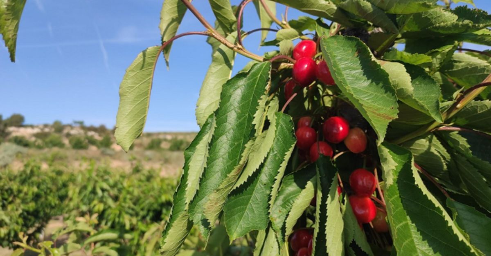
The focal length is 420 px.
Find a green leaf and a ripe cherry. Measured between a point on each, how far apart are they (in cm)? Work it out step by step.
Green leaf: at (229, 141), depth ≈ 31.1 cm
Ripe cherry: at (304, 71), depth ≈ 33.7 cm
Difference in the image plane ≈ 8.1 cm
Depth difference = 33.7 - 31.1 = 2.6 cm
Distance = sqrt(difference in the image plane^2 + depth difference^2) = sqrt(8.1^2 + 2.6^2) = 8.5 cm
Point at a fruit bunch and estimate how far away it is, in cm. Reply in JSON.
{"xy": [328, 141], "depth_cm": 36.9}
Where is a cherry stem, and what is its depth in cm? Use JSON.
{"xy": [378, 185], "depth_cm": 33.5}
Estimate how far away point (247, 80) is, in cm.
33.4
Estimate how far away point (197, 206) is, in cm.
30.9
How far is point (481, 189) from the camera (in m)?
0.317
